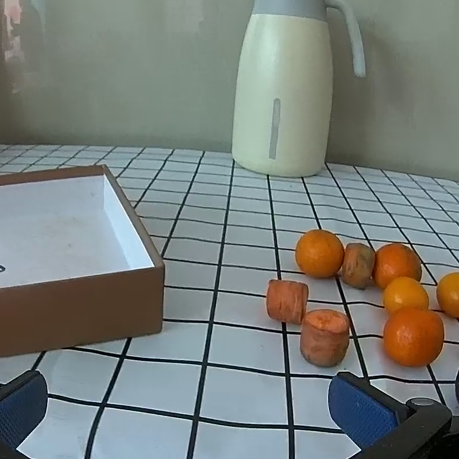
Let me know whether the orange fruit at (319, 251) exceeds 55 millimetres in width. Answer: no
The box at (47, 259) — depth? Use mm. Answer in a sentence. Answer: I'd estimate 332 millimetres.
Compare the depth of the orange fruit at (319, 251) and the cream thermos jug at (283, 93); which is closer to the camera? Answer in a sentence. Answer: That's the orange fruit.
